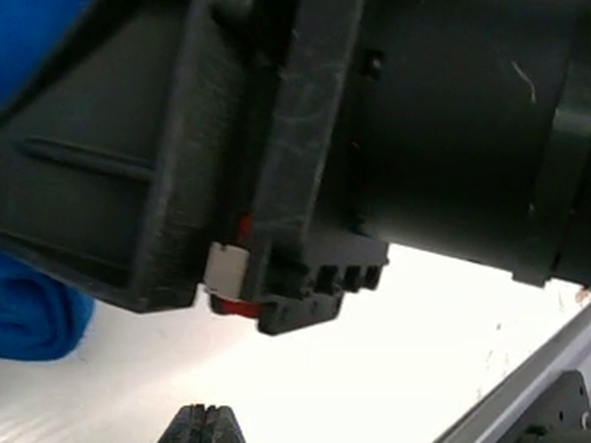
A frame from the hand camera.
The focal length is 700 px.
Camera-to-point column 182, row 233 range? No need to be exact. Don't use digits. twelve centimetres
How much further from the lens than point column 150, row 93 is point column 415, row 353? No need to be exact. Don't use digits. twenty-one centimetres
distance from point column 415, row 353 to point column 182, row 233? No need to be exact. Don't use digits. twenty-five centimetres
What distance is there between point column 536, row 132 and point column 116, row 255? No need to be exact. Don't use digits. eight centimetres
Can you tell if point column 538, row 102 is closer to the camera than point column 116, row 255? (Y/N) Y
